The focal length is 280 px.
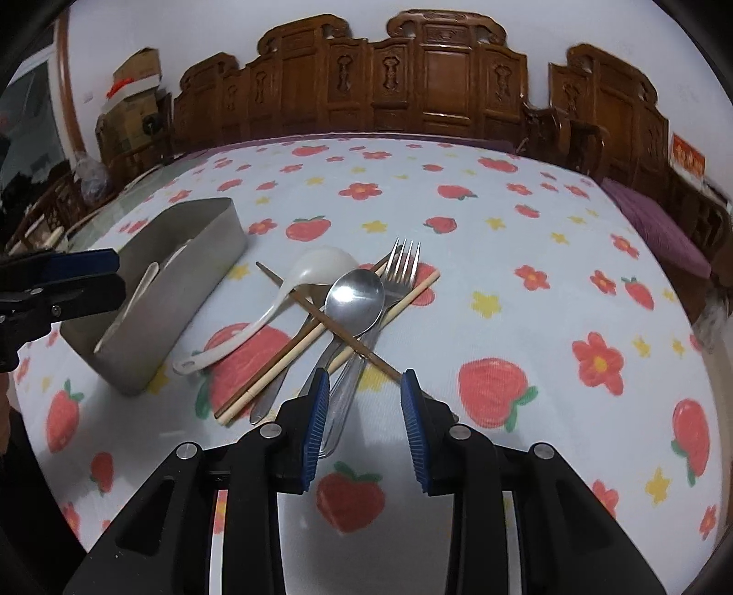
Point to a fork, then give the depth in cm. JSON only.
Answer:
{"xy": [403, 261], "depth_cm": 23.5}

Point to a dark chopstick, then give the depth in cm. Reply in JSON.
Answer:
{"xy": [330, 321], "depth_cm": 18.7}

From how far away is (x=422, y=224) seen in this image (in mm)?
285

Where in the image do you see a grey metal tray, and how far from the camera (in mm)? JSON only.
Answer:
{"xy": [216, 247], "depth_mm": 227}

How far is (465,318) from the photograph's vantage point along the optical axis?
0.642ft

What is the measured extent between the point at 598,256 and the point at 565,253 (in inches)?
2.25

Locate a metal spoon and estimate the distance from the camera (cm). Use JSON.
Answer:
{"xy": [355, 298], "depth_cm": 18.3}

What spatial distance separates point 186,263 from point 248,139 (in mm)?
1484

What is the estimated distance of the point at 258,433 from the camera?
2.93 inches

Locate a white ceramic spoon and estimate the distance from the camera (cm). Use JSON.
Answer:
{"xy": [316, 270], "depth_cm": 21.3}

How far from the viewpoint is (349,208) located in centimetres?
31.9

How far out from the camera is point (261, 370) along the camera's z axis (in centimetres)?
16.9

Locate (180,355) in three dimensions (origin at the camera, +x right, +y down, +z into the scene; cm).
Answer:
(-14.6, 3.7, 18.6)

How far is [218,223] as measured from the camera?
0.22 meters

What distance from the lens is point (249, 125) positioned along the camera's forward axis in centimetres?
121.7

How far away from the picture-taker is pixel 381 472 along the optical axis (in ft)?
0.42

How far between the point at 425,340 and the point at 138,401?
0.22m

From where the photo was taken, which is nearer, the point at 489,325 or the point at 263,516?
the point at 263,516

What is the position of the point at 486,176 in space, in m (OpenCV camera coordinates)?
(0.195, -0.212, 0.386)

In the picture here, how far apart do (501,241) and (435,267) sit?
89 millimetres

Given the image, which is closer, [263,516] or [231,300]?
[263,516]
